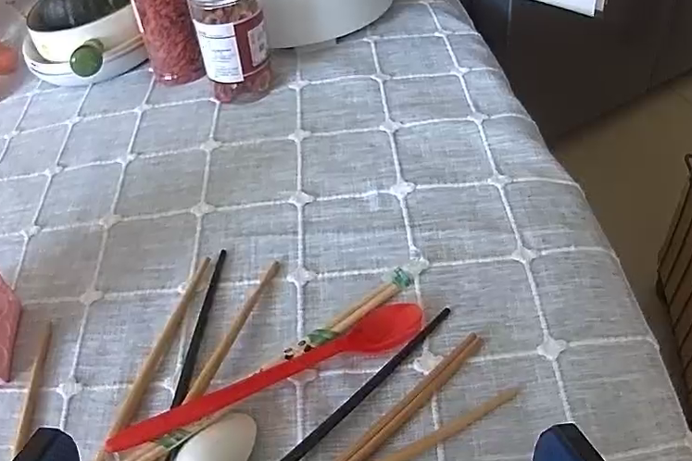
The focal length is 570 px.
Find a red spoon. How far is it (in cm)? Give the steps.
Pixel: (384, 329)
Edge pixels: (143, 444), (422, 310)
Span in pixels = √((422 - 143)² + (444 - 310)²) = 310 px
Real span ≈ 17.2 cm
Depth = focal length × real span / span in pixels = 570 × 17.2 / 310 = 31.6 cm
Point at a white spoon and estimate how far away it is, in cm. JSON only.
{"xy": [220, 450], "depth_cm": 27.6}
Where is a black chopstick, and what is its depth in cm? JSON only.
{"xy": [328, 424], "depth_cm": 28.7}
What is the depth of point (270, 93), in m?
0.485
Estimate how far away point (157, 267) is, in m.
0.378
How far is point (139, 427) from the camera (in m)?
0.278
